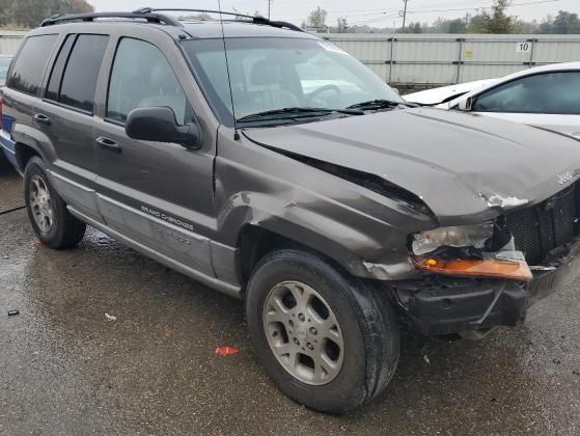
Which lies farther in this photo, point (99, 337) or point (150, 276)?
point (150, 276)

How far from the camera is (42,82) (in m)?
4.32

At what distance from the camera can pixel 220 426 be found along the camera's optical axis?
2598mm

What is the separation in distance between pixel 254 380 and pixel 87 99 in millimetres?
2254

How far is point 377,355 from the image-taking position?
7.66ft

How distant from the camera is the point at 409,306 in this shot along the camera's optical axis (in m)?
2.25

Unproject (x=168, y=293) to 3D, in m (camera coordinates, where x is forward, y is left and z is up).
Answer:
(3.96, 0.89, -0.55)

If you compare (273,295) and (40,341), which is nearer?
(273,295)

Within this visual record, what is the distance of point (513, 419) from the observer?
2.62m

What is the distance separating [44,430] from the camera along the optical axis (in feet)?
8.45

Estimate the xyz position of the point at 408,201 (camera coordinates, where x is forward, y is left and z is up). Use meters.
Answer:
(2.20, -0.49, 0.07)

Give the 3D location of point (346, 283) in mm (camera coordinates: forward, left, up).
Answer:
(2342, -245, -287)

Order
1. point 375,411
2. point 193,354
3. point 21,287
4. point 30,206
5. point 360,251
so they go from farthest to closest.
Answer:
point 30,206 → point 21,287 → point 193,354 → point 375,411 → point 360,251

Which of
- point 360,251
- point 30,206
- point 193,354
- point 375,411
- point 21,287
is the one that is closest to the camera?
point 360,251

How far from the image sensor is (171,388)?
2879mm

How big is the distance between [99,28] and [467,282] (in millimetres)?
3082

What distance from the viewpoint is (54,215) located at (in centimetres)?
457

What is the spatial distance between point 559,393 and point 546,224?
901 millimetres

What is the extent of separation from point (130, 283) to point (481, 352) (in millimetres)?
2564

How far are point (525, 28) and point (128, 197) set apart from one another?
2115 inches

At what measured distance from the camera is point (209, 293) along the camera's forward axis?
395cm

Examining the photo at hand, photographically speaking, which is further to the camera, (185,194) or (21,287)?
(21,287)

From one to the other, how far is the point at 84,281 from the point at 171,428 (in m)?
1.96
